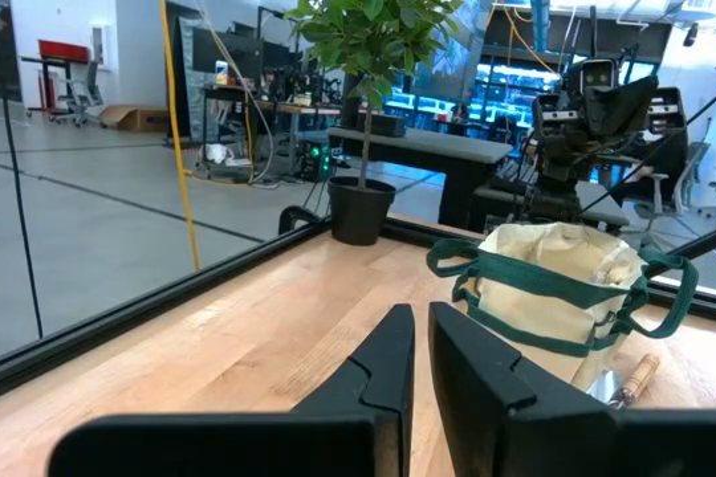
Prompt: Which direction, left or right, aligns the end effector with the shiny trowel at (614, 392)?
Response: right

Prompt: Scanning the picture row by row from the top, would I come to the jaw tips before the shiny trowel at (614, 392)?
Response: yes

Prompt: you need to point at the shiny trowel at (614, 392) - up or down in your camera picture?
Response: down

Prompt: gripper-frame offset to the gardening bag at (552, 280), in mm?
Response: right by 112 / down by 72 / forward by 178

